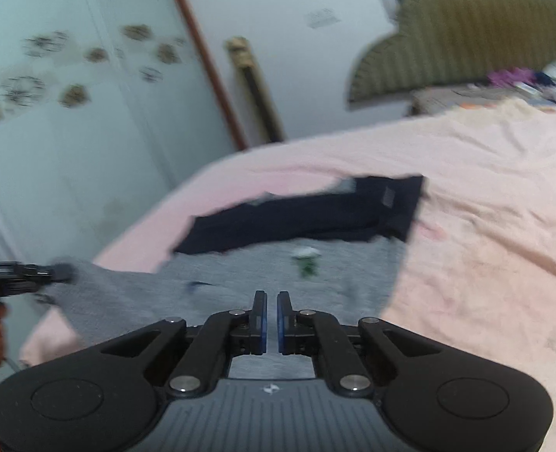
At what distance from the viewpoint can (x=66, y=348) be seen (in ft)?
1.230

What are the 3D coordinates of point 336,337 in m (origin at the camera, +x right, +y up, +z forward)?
(0.017, -0.032, 0.079)

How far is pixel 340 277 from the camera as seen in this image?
12.68 inches

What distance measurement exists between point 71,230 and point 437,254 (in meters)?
0.991

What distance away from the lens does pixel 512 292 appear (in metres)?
0.201

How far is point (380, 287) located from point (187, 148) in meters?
1.341

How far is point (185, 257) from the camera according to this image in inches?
19.49

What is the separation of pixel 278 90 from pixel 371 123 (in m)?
0.581

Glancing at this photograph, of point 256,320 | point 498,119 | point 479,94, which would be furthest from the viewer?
point 479,94

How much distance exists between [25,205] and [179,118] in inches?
36.33

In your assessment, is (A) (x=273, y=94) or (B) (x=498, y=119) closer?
(B) (x=498, y=119)

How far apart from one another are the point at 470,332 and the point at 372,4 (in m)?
1.652

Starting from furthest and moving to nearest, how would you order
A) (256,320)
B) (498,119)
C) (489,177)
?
(498,119) → (489,177) → (256,320)

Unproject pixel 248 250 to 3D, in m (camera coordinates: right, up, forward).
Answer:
(-0.045, -0.038, 0.439)

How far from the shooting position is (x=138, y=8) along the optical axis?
3.537 ft

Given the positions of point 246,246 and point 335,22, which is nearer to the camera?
point 246,246

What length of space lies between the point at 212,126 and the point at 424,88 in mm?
1233

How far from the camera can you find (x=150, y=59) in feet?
3.869

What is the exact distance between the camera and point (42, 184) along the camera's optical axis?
693 millimetres

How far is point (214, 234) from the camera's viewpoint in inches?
20.43

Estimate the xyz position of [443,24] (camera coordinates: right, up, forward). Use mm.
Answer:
(873, 1056, 1052)

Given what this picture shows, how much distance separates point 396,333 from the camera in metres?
0.079
